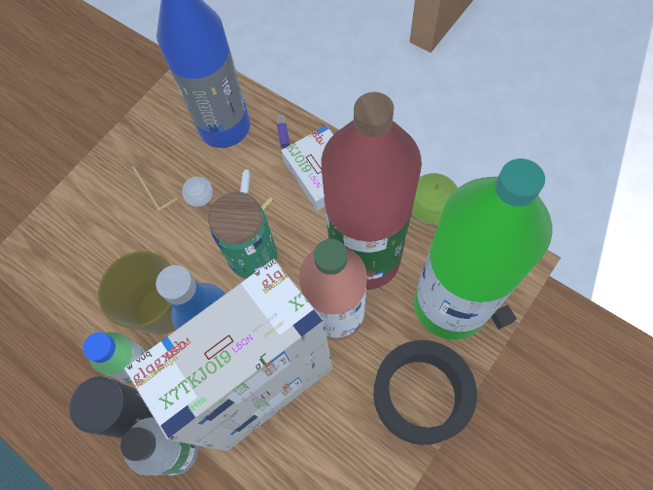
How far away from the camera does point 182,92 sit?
0.688m

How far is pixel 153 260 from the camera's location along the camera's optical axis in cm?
64.2

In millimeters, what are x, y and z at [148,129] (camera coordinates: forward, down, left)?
(803, -167, 258)

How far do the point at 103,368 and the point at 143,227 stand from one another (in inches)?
8.60

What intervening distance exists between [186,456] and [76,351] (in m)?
0.209

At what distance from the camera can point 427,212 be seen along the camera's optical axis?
2.249 feet

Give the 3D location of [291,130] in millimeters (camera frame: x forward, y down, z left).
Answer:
(791, -161, 50)

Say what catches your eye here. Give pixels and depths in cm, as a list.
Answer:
- ball [197,192]: 71.9 cm
- bottle [483,249]: 44.4 cm

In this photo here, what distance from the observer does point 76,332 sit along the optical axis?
693 millimetres

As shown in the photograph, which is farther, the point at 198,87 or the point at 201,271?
the point at 201,271

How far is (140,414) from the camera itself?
57.5 centimetres

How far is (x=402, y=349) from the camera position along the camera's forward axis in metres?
0.620

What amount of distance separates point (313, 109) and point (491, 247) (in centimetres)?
150.4

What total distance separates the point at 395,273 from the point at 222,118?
0.299 metres

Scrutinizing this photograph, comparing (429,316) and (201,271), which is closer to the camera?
(429,316)

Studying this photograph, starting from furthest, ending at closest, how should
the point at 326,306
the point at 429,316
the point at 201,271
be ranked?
the point at 201,271 → the point at 429,316 → the point at 326,306

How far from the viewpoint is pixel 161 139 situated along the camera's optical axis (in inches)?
31.32

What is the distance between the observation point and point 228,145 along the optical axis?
78.1 cm
